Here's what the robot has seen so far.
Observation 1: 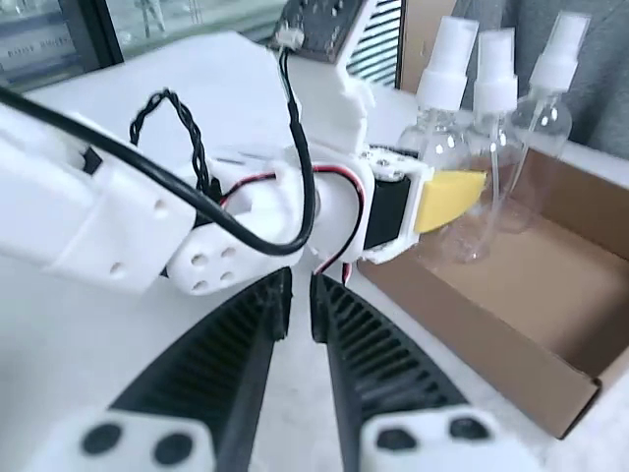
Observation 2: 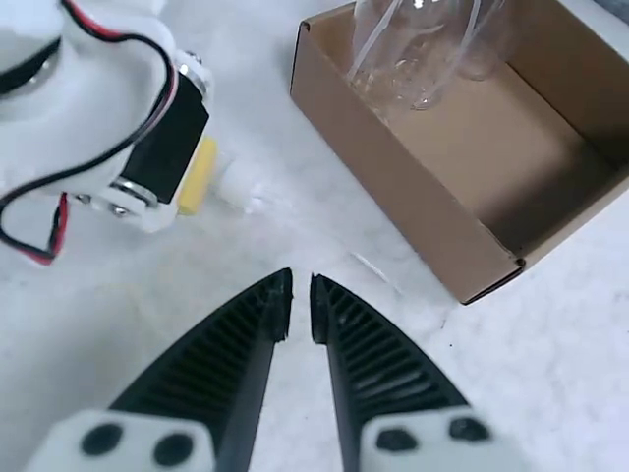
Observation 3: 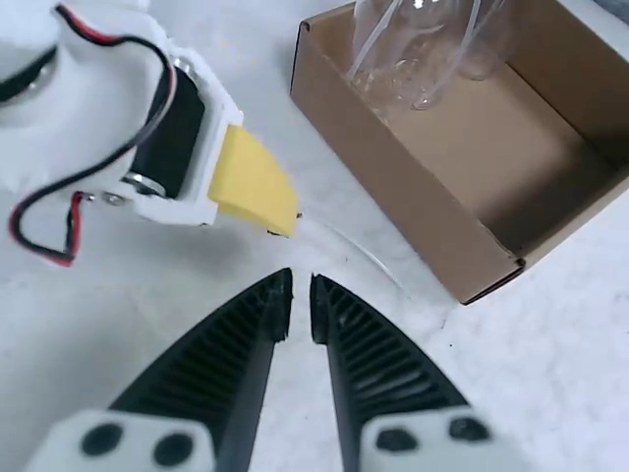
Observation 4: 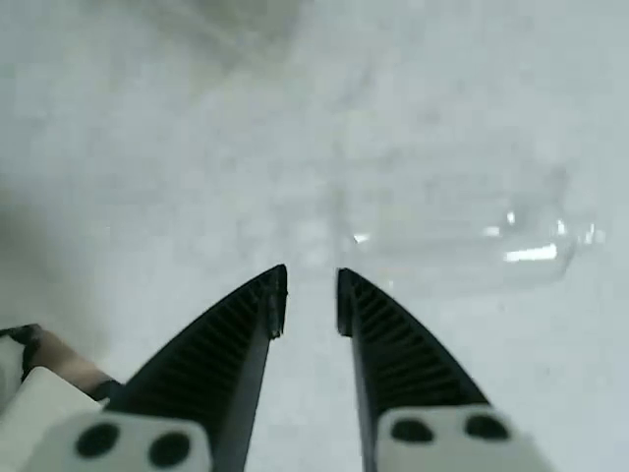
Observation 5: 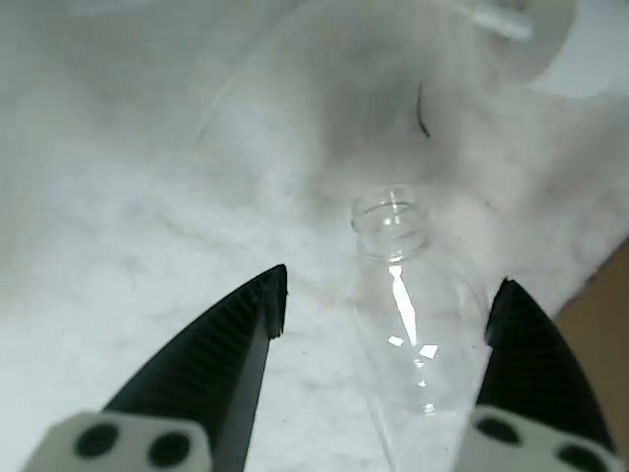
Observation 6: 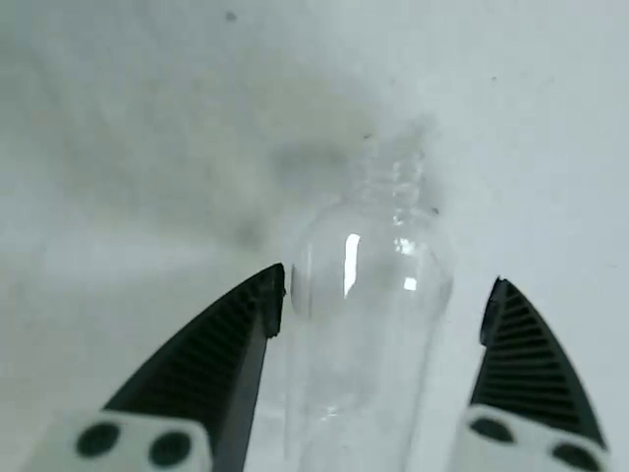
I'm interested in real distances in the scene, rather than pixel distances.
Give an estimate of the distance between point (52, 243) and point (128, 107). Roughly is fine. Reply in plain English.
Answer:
About 4 centimetres apart.
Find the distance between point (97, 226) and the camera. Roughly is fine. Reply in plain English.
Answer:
It's about 12 centimetres away.
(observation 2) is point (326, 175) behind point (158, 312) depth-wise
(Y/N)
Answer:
Y.
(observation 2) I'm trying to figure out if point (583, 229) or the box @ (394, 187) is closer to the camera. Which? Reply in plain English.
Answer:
The box @ (394, 187).
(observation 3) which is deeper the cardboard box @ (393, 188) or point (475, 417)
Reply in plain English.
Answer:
the cardboard box @ (393, 188)
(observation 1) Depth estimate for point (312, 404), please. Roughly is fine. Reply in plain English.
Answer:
That's 24 centimetres.
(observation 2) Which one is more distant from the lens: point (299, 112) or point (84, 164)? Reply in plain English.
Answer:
point (299, 112)
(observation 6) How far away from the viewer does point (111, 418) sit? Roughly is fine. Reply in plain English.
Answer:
I'd estimate 8 centimetres.
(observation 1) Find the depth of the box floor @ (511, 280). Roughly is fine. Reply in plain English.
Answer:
Depth: 31 centimetres.
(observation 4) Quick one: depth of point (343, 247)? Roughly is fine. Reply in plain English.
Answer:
I'd say 22 centimetres.
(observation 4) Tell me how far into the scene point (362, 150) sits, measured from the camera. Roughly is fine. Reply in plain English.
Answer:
20 centimetres, roughly.
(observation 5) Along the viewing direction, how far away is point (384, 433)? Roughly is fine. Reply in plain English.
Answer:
Estimated at 18 centimetres.
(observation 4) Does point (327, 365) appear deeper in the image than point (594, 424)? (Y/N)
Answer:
N.
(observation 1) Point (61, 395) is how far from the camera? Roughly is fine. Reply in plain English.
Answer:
25 centimetres, roughly.
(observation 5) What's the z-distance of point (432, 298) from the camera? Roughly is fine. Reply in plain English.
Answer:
I'd estimate 15 centimetres.
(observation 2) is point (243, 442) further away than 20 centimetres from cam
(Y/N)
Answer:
N.
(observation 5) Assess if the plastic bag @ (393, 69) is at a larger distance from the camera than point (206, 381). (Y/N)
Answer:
Y.
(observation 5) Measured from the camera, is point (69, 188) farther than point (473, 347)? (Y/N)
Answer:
N.
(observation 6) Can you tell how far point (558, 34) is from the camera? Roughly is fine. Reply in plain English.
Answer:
I'd say 13 centimetres.
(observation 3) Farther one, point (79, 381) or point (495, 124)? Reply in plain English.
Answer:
That's point (495, 124).
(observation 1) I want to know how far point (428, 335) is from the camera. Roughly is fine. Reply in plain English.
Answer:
The camera is 27 centimetres from point (428, 335).
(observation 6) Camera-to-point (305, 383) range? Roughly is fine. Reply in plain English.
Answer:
15 centimetres from the camera.
